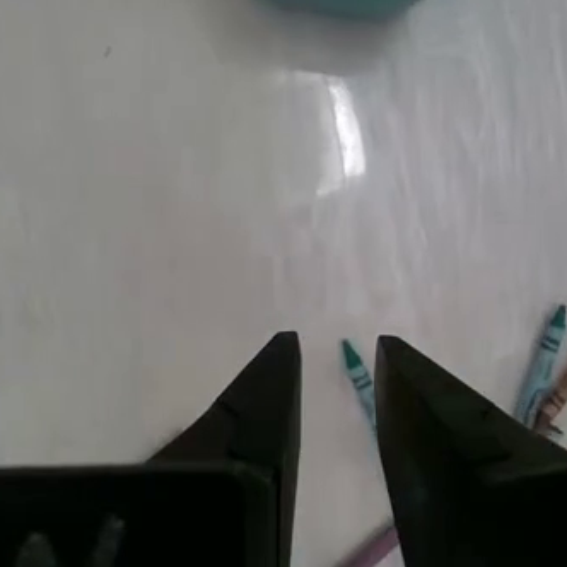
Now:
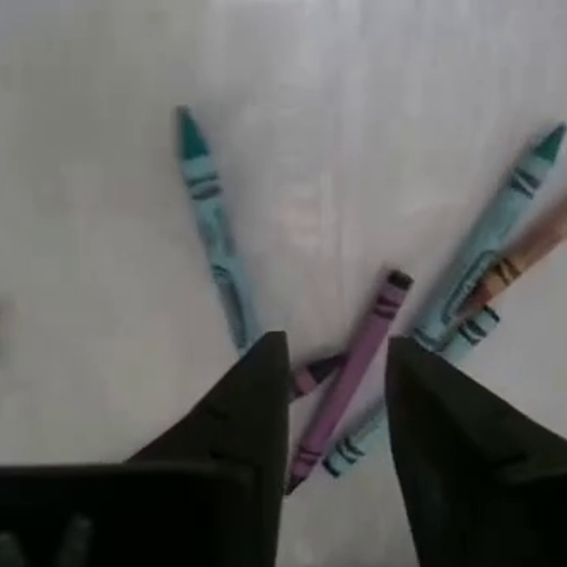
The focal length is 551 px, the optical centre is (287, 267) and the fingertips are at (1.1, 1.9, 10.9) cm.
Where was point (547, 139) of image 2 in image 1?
[556, 315]
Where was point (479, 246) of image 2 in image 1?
[532, 388]
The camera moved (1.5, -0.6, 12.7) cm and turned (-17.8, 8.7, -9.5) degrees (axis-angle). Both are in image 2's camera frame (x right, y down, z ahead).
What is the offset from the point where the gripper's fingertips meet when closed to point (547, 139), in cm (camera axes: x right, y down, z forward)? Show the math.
In image 1: (556, 315)
Lens distortion: small
Corrected for the turn = (556, 315) rotated by (17.8, -8.7, 9.5) degrees = (464, 180)
Disparity in x = 464 − 547 = -83 px
Pixels from centre = 464 − 287 = 177 px
Depth = (focal length × move right − pixels from centre × move ahead) / disparity = (551 × 1.5 − 177 × 12.7) / (-83) = (826.5 − 2247.9) / (-83) = -1421.4 / (-83) = 17.1 cm
Right of the camera = (x − centre x) × depth / focal length = (547 − 287) × 17.1 / 551 = 8.1 cm
Down from the camera = (y − centre y) × depth / focal length = (139 − 267) × 17.1 / 551 = -4.0 cm
From the fingertips = (right, down, depth) − fingertips = (8.1, -4.0, 17.1) − (1.1, 1.9, 10.9) = (7.0, -5.9, 6.2) cm
Would the fingertips close on that exact spot? no
